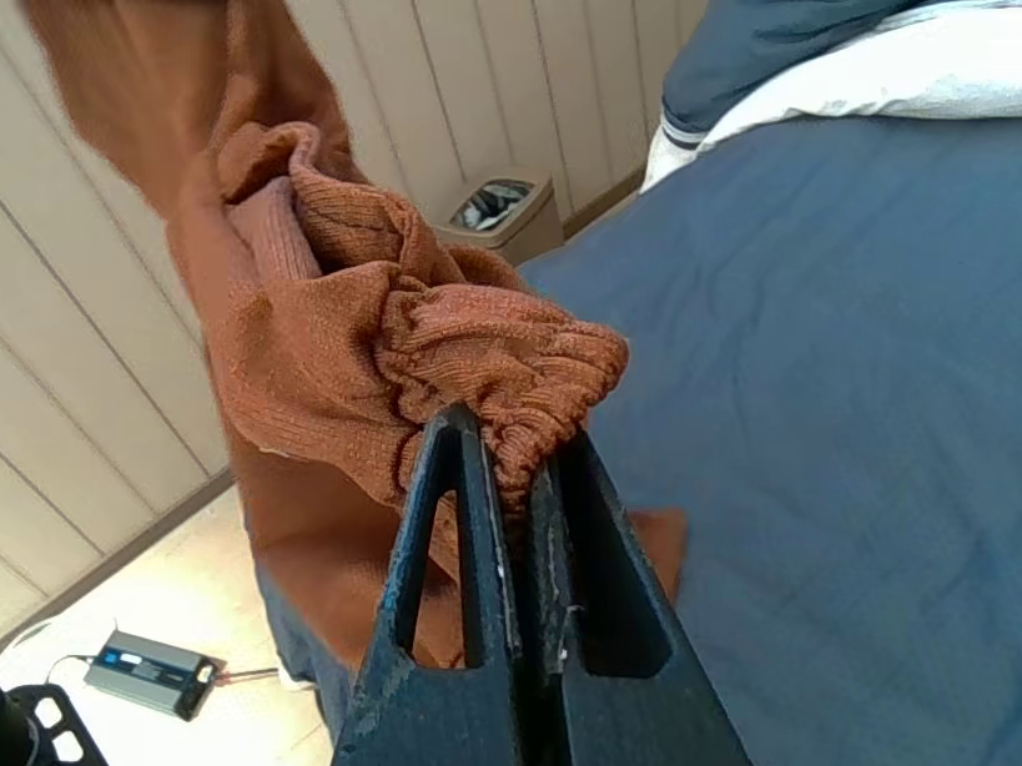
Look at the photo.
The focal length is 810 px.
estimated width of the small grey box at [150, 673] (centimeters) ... 10.9
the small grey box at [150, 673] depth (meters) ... 1.385
